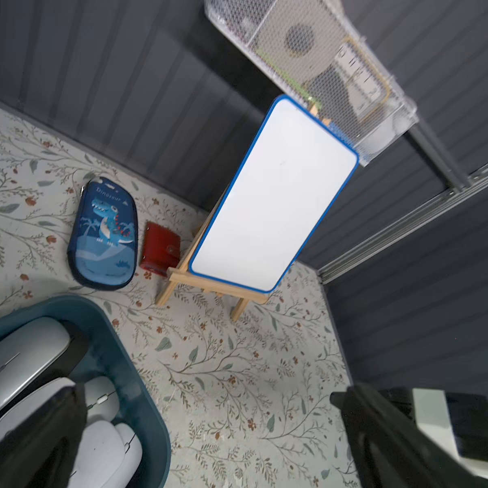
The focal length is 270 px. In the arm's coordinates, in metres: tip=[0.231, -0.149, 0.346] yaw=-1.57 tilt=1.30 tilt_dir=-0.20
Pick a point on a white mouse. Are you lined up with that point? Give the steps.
White mouse: at (133, 451)
Going straight down, the gripper lands at: (32, 484)
Gap right in the image ≈ 0.101 m
Gap up in the image ≈ 0.033 m
Image right, in the arm's axes = (cos(yaw), sin(yaw)) = (cos(-1.57), sin(-1.57)) = (0.001, -1.000)
Image up, in the arm's axes = (-sin(yaw), cos(yaw)) = (1.000, 0.001)
Move = gap right × image right + gap up × image up = 0.101 × (0.001, -1.000) + 0.033 × (1.000, 0.001) = (0.033, -0.101) m
Goal = tip + move = (0.231, -0.149) + (0.033, -0.101) = (0.264, -0.250) m
Length of the move = √(0.033² + (-0.101)²) = 0.106 m
Lined up (within 0.02 m)? 0.106 ≥ 0.02, so no
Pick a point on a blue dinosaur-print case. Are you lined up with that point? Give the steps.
Blue dinosaur-print case: at (103, 239)
Going straight down, the gripper lands at: (32, 484)
Gap right in the image ≈ -0.019 m (as if seen from straight overhead; perspective puts the point's pixel right of the landing spot)
Gap up in the image ≈ 0.297 m
Image right, in the arm's axes = (cos(yaw), sin(yaw)) = (cos(-1.57), sin(-1.57)) = (0.001, -1.000)
Image up, in the arm's axes = (-sin(yaw), cos(yaw)) = (1.000, 0.001)
Move = gap right × image right + gap up × image up = -0.019 × (0.001, -1.000) + 0.297 × (1.000, 0.001) = (0.297, 0.019) m
Goal = tip + move = (0.231, -0.149) + (0.297, 0.019) = (0.528, -0.130) m
Length of the move = √(0.297² + 0.019²) = 0.298 m
Lined up (within 0.02 m)? 0.298 ≥ 0.02, so no
